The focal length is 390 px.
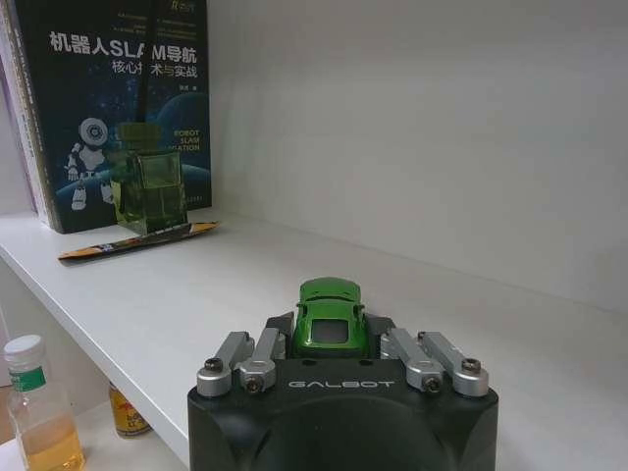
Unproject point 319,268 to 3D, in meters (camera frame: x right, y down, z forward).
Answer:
(0.008, 0.025, 0.323)

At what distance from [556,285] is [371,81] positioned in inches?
8.32

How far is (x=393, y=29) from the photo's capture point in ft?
0.981

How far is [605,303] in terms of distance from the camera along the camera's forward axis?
0.806 ft

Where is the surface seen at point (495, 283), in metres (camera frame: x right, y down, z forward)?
(0.140, 0.033, 0.290)

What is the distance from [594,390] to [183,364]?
20.0cm

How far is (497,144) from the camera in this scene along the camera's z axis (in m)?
0.267

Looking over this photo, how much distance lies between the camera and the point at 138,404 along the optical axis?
187 millimetres

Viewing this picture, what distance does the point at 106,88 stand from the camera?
412mm

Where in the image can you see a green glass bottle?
[148, 187]

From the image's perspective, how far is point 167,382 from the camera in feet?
0.611

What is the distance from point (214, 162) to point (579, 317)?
1.407 ft

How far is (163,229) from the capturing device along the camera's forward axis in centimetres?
40.4

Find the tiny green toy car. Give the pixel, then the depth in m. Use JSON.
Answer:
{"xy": [329, 312], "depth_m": 0.200}

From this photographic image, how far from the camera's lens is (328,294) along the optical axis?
0.716ft

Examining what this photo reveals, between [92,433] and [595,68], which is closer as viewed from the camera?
[595,68]

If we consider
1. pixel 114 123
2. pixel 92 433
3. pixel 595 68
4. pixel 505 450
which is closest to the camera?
pixel 505 450

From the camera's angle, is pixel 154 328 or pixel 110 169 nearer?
pixel 154 328

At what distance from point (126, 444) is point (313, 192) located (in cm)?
48.0
